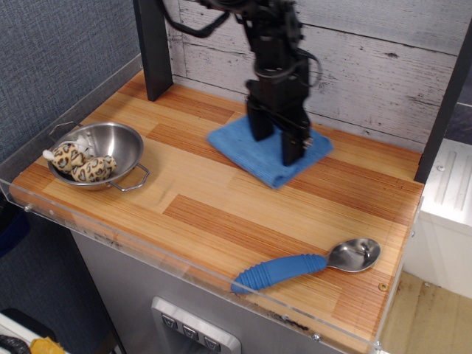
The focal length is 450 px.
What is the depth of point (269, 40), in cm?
40.6
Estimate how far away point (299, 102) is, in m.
0.459
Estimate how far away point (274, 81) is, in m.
0.431
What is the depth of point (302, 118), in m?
0.440
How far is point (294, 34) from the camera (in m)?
0.413
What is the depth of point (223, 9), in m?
0.360
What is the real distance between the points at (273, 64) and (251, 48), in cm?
2.8
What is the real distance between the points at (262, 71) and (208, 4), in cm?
9.6
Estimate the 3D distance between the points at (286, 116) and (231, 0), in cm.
15.7
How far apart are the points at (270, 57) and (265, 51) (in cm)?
0.8
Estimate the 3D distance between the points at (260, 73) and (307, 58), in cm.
5.2
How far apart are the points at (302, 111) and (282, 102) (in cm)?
2.3
